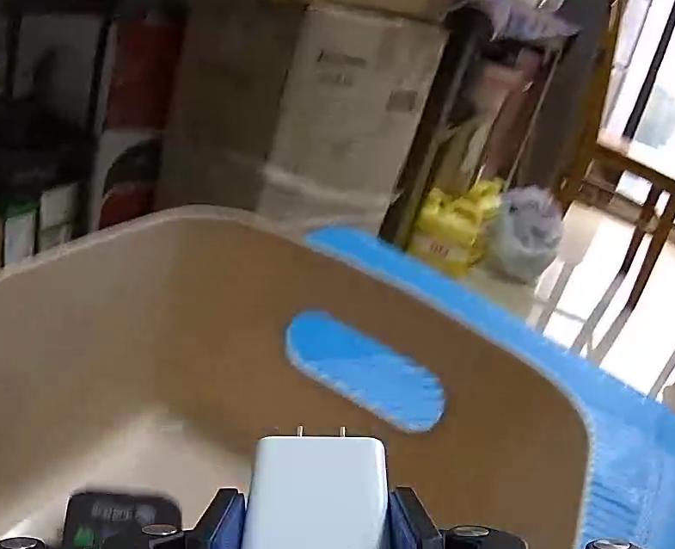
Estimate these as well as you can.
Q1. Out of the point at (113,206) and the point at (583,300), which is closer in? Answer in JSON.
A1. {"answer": "point at (113,206)"}

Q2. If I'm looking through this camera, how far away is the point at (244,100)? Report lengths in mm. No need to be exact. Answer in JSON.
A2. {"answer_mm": 951}

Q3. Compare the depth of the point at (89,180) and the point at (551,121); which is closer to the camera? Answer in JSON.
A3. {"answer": "point at (89,180)"}

